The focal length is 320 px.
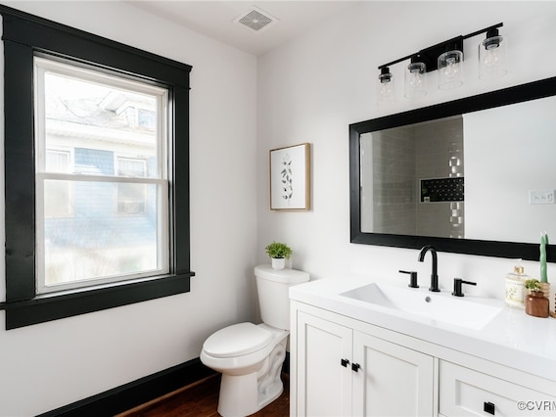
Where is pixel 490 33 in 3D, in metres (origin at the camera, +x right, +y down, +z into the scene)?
(0.90, -0.74, 1.41)

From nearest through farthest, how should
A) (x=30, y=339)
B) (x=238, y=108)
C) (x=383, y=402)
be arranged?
1. (x=383, y=402)
2. (x=30, y=339)
3. (x=238, y=108)

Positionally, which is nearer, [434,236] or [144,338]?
[434,236]

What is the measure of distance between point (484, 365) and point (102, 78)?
7.61ft

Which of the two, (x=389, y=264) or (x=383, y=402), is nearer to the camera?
(x=383, y=402)

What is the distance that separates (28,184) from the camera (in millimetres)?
1591

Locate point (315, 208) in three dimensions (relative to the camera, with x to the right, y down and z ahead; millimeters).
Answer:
(258, 3, 2230)

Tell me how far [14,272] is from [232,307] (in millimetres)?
1436

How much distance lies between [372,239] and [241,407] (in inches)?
49.8

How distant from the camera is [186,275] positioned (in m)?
2.20

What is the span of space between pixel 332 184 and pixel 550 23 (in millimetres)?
1233

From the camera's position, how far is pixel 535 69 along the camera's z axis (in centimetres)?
138

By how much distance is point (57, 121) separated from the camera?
1749 mm

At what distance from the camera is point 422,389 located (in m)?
1.20

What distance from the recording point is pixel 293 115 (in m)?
2.38

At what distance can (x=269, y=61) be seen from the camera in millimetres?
2570

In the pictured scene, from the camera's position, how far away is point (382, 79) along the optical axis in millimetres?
1773

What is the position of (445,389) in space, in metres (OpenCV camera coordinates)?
(0.58, 0.63, 1.15)

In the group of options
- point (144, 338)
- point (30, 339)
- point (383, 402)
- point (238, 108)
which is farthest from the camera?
point (238, 108)

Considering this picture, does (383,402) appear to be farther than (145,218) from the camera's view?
No

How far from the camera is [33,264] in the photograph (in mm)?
1608

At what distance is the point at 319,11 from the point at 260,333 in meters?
2.11

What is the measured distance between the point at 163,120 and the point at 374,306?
176 cm
